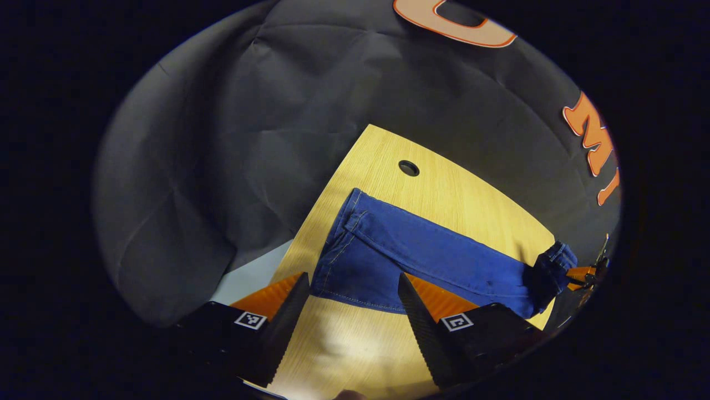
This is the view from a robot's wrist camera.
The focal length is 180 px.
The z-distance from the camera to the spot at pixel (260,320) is 64mm.
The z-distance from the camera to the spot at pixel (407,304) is 113mm.
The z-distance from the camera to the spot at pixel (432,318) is 74mm.
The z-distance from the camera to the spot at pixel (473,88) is 244mm.
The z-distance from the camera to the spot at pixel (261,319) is 65mm.
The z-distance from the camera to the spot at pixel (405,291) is 122mm.
